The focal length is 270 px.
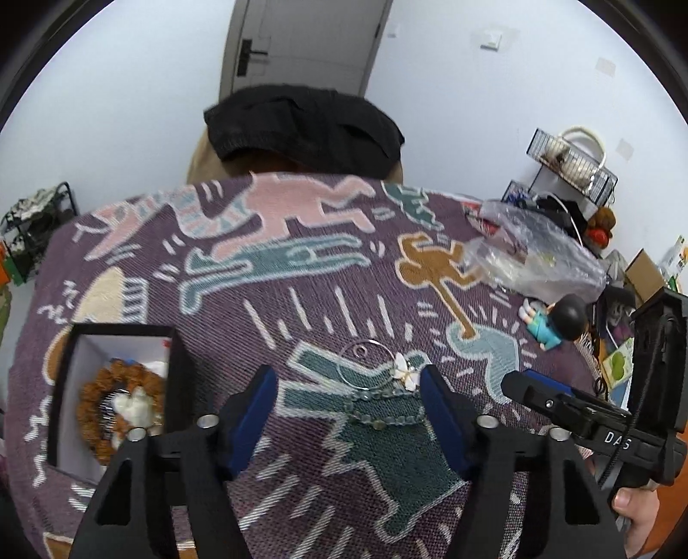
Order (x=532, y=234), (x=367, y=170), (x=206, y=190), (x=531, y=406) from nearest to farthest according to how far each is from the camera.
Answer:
(x=531, y=406), (x=206, y=190), (x=532, y=234), (x=367, y=170)

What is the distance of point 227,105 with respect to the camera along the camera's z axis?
1.393 ft

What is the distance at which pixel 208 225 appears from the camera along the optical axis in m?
0.311

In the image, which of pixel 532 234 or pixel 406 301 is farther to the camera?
pixel 532 234

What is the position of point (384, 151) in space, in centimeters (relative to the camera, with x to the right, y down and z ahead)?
(8.9, -34.4, 54.3)

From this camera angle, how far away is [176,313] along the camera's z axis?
0.217 metres

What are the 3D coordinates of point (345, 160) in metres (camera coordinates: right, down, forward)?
(-0.003, -0.304, 0.526)

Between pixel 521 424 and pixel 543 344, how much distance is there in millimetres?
147

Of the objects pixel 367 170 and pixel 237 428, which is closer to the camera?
pixel 237 428

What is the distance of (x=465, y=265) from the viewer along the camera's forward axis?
344mm

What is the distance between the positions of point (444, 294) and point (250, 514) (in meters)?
0.310

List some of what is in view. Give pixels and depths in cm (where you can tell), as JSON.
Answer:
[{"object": "open black jewelry box", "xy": [125, 331], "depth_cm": 14.1}, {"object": "thin wire ring", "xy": [366, 359]}, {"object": "brown bead bracelet", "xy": [112, 417]}, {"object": "woven tablecloth", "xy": [301, 275], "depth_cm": 28.4}, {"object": "beaded bracelet", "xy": [381, 409]}]

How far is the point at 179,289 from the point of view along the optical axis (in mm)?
235

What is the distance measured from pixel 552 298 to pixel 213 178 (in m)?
0.651

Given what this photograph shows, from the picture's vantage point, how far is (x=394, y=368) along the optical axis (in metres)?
0.228

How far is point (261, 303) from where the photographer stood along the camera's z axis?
9.83 inches

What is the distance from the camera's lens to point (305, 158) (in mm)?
531

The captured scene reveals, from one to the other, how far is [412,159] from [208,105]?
1.148 metres
